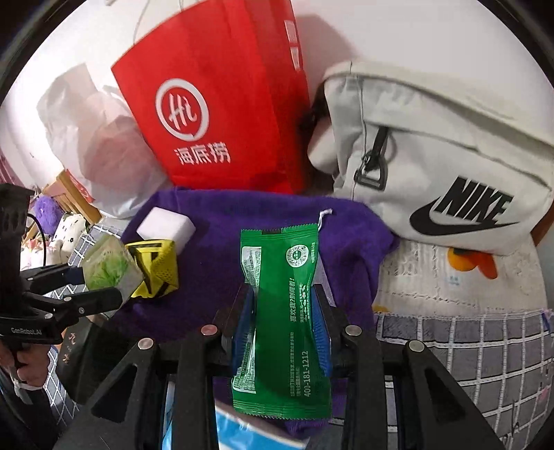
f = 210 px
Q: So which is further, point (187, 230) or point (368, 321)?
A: point (187, 230)
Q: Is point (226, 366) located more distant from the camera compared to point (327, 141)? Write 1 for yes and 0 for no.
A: 0
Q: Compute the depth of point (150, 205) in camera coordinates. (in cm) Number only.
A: 30.4
